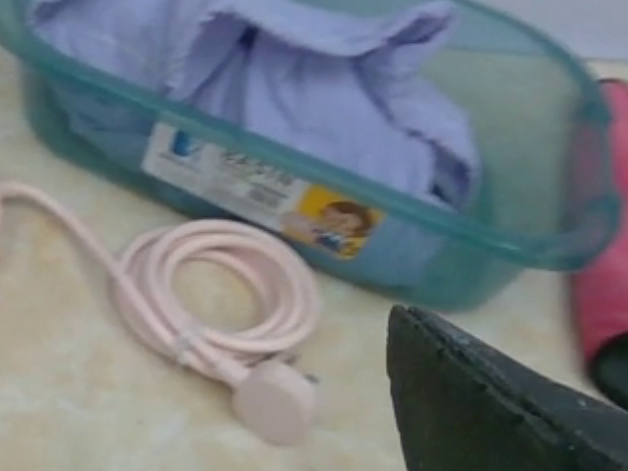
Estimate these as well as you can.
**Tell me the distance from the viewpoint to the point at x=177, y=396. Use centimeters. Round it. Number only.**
40

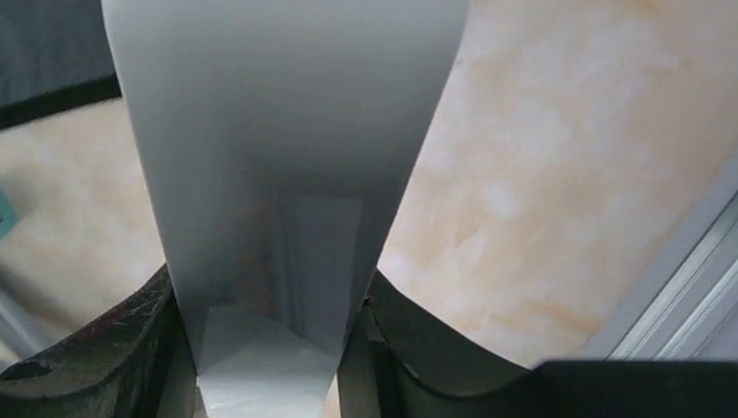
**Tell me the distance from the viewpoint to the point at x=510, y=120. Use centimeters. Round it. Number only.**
23

